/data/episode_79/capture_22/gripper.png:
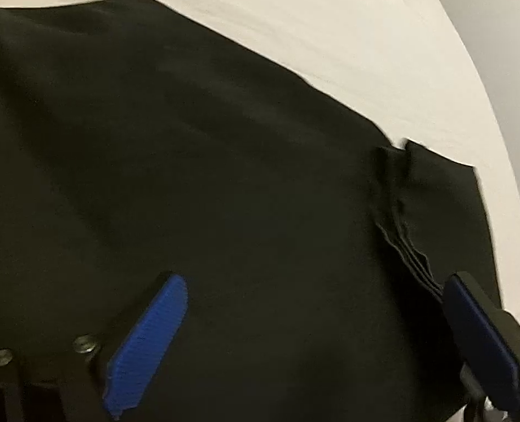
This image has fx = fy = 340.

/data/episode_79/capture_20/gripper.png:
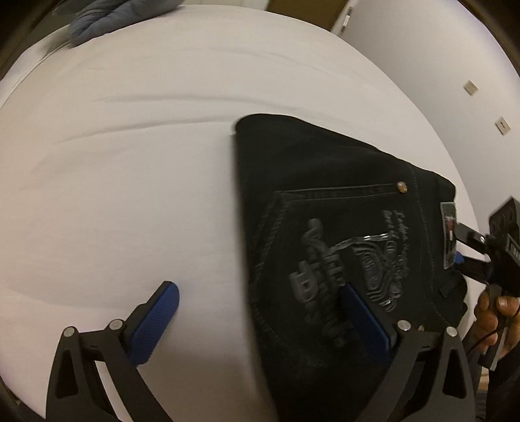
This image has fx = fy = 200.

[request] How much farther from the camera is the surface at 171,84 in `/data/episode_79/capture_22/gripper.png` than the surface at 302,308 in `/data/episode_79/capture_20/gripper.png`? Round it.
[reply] 4 centimetres
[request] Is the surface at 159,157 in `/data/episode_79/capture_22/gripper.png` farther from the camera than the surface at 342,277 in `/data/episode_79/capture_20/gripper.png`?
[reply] yep
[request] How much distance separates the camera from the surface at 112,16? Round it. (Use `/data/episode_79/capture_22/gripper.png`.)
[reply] about 14 centimetres
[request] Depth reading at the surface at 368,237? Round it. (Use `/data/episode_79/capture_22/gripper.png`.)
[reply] about 21 centimetres
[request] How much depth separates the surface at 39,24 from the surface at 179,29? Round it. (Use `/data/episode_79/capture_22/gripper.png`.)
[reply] about 4 centimetres
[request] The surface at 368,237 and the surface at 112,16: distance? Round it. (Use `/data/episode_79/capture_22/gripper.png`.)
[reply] about 20 centimetres
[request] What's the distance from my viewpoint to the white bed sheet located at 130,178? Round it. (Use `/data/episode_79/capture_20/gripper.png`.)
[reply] about 13 centimetres
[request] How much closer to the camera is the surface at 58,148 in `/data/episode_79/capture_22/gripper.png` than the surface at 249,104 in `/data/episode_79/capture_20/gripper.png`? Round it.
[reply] 9 centimetres
